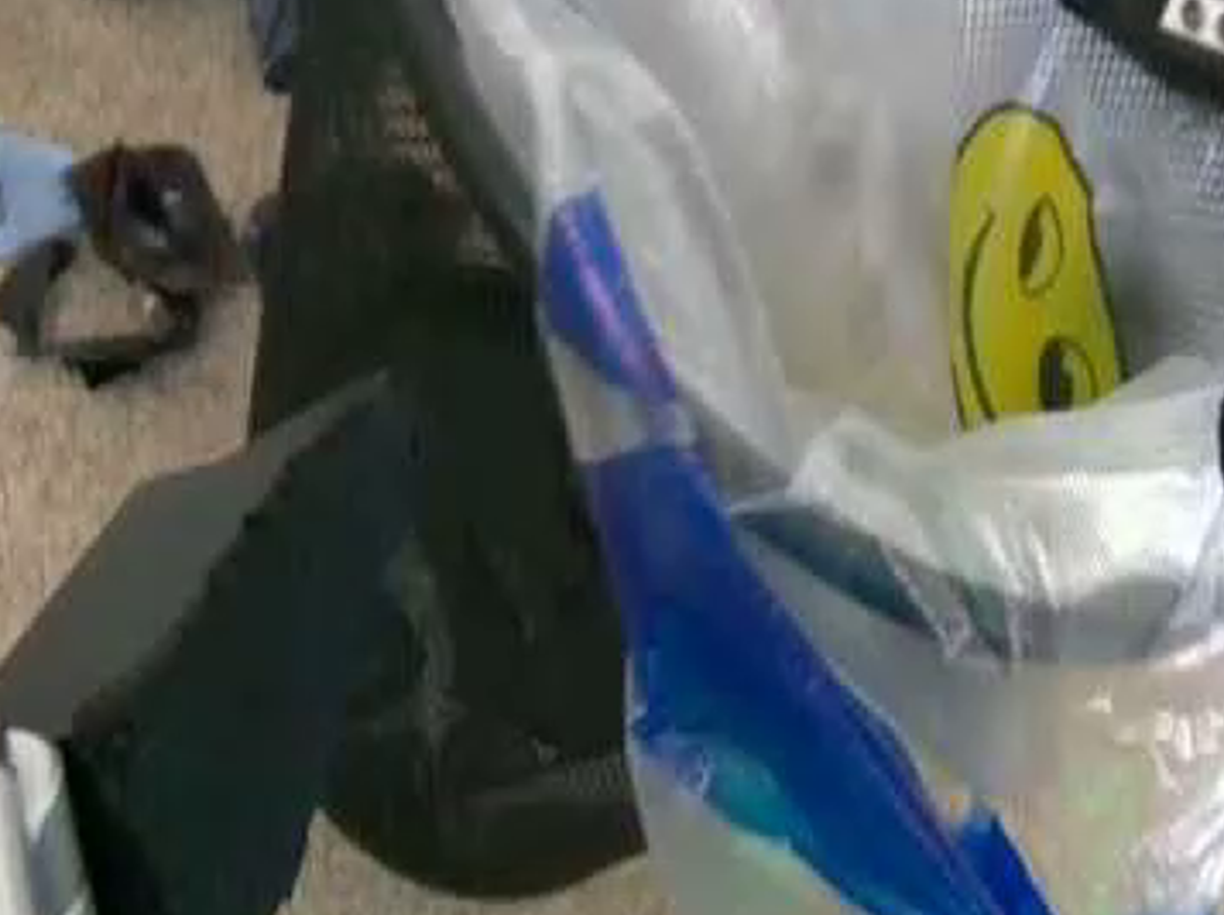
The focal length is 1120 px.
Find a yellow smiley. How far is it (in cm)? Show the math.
Position in the image: (1030, 310)
Edge pixels: (950, 273), (1095, 248)
Size in the image = sqrt((1095 - 950)**2 + (273 - 248)**2) = 147 px
Actual size ~ 4.1 cm
Distance = focal length * actual size / size in the image = 1120 * 4.1 / 147 = 31.2 cm
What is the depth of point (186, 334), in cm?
42.7
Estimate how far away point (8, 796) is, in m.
0.072
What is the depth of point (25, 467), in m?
0.373
